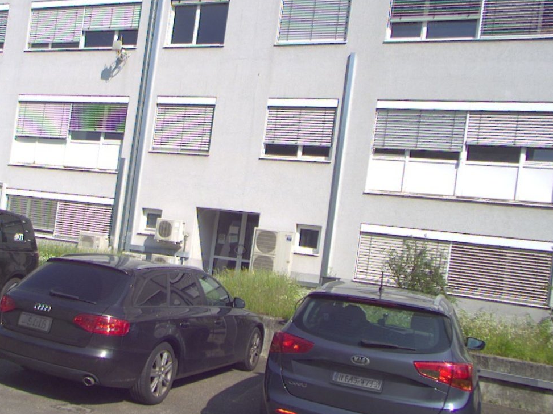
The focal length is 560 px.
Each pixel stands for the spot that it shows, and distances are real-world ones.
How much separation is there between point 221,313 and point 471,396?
3.41 meters

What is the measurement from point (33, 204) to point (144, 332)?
1406 centimetres

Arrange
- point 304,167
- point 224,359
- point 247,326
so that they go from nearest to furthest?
point 224,359, point 247,326, point 304,167

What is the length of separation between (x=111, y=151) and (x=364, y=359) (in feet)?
47.2

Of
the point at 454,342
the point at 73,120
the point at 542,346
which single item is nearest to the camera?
the point at 454,342

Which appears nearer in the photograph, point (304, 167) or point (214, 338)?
point (214, 338)

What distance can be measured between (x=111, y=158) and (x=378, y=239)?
8.31 m

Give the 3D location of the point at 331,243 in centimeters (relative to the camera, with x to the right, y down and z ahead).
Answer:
(137, 94, 1497)

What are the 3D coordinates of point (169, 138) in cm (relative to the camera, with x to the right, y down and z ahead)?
(-321, -198, 1660)

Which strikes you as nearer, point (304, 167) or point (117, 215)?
point (304, 167)

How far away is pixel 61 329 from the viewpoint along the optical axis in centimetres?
504

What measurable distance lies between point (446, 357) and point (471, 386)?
293 millimetres

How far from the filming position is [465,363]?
4.40 meters

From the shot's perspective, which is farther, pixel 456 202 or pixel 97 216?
pixel 97 216

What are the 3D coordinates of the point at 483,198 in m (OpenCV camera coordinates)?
(4.82, -0.15, 14.47)

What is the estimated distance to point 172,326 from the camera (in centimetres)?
580

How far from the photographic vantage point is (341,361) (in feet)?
14.3

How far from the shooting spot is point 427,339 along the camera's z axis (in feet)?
14.6

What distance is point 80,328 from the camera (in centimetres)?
487

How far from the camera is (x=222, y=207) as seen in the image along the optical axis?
15.8 m

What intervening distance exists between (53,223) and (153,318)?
13.3m

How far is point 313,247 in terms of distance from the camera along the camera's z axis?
15316mm

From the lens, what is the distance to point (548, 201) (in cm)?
1412
